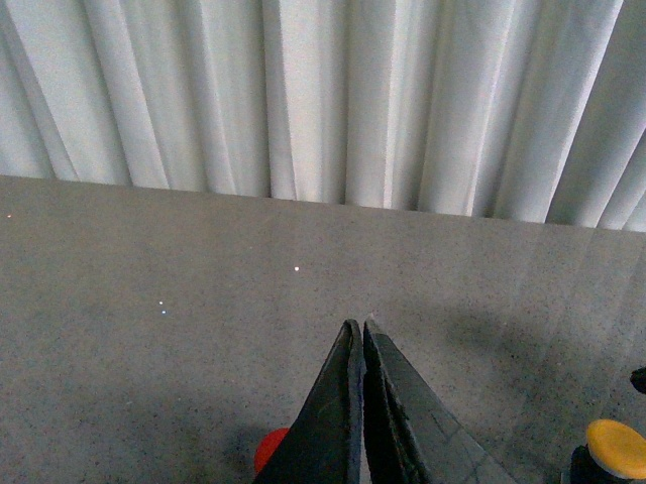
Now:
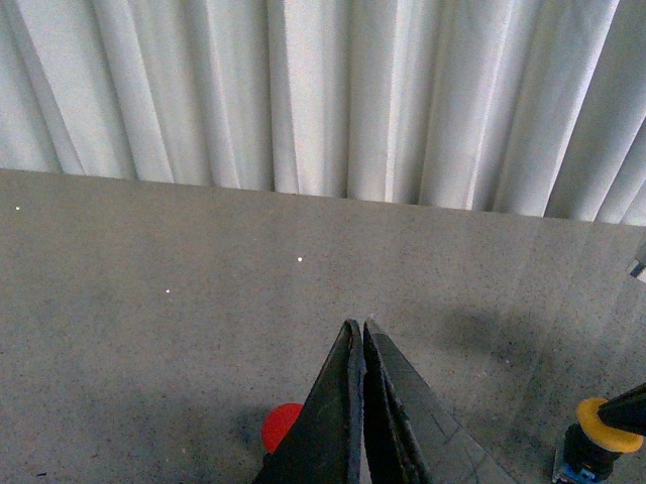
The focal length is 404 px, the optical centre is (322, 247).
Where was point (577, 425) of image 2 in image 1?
[584, 447]
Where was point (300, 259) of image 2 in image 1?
[297, 268]
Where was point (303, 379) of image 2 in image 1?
[299, 396]
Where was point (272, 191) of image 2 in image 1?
[268, 197]
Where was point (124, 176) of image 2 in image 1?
[118, 183]
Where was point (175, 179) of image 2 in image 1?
[170, 185]
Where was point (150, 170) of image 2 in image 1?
[145, 176]
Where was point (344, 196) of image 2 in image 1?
[342, 202]
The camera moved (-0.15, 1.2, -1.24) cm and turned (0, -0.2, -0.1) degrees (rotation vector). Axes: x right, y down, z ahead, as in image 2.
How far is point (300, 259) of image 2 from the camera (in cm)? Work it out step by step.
Match in image 1: (297, 268)
Lens distortion: small
Without the rotation = (297, 268) rotated by (0, 0.2, 0.1) degrees = (298, 268)
Shift in y = 268 - 259 = 9 px, too small to triangulate
Depth ≈ 56.7 cm
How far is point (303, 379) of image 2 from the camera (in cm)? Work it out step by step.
Match in image 1: (299, 396)
Lens distortion: small
Without the rotation = (299, 396) rotated by (0, 0.2, 0.1) degrees = (300, 396)
Shift in y = 396 - 379 = 17 px
Pixels from centre = 396 - 247 = 149 px
Depth = (focal length * move down - pixels from centre * move ahead) / shift = (404 * 1.2 - 149 * (-1.24)) / 17 = (484.8 - (-184.76)) / 17 = 669.56 / 17 = 39.4 cm
